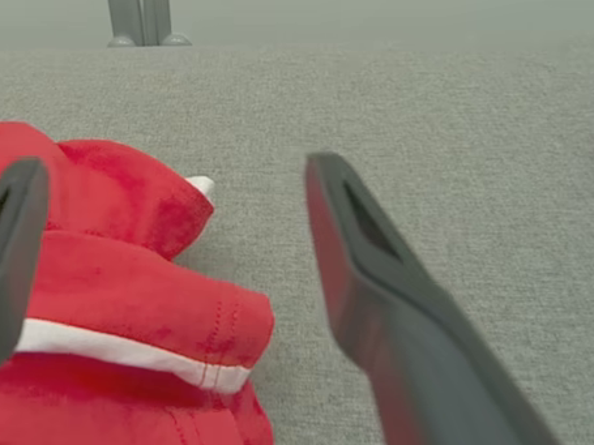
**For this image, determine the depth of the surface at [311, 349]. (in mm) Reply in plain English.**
From where the picture was taken, the surface at [311, 349] is about 260 mm away.

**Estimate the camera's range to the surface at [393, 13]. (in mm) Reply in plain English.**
Along the camera's viewing axis, the surface at [393, 13] is 751 mm out.

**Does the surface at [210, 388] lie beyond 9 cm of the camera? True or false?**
True

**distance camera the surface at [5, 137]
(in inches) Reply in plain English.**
In this image, the depth of the surface at [5, 137] is roughly 9.8 in.

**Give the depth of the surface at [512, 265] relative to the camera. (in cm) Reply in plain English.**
Along the camera's viewing axis, the surface at [512, 265] is 30.0 cm out.

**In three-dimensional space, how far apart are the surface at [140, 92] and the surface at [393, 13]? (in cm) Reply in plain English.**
A string stretched from the surface at [140, 92] to the surface at [393, 13] would measure 44.0 cm.

